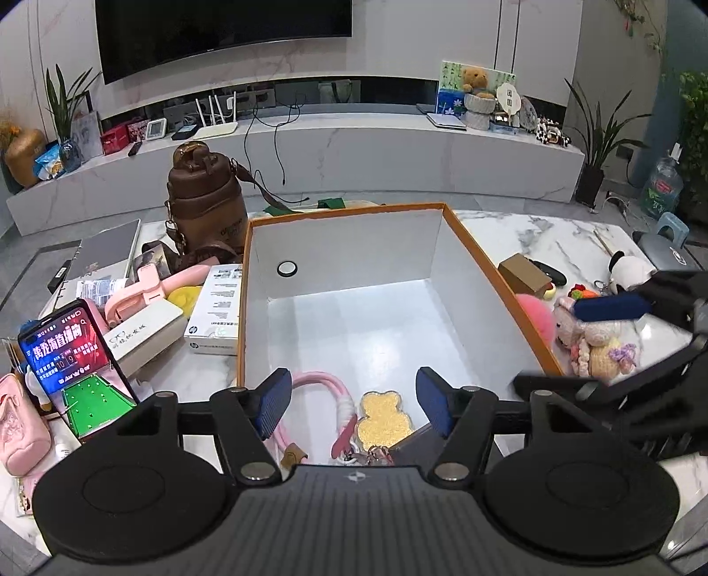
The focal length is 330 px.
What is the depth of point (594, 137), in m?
1.277
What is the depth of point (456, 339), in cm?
35.5
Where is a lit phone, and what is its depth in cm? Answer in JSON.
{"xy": [75, 359], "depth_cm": 17.3}
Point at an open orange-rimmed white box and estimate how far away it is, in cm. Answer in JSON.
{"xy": [486, 262], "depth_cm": 27.9}
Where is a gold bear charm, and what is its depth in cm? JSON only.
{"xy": [385, 420], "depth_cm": 27.8}
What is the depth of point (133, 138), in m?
1.328
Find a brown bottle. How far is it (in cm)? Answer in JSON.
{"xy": [204, 199], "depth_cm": 37.7}
